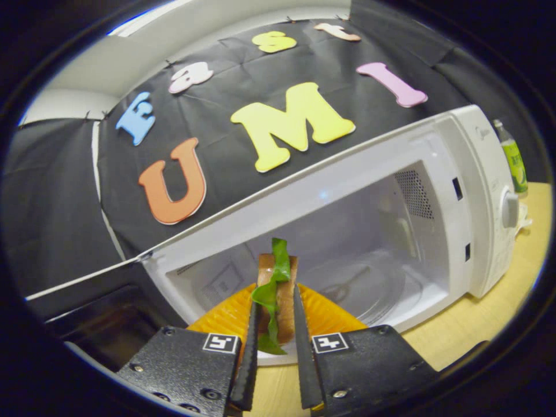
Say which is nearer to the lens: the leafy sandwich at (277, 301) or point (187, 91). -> the leafy sandwich at (277, 301)
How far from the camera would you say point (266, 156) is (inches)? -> ~21.7 in
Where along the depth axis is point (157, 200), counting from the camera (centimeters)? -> ~58.1 cm
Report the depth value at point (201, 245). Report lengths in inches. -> ~5.5 in
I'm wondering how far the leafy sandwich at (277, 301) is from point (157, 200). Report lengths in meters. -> ~0.652 m
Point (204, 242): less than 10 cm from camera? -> no
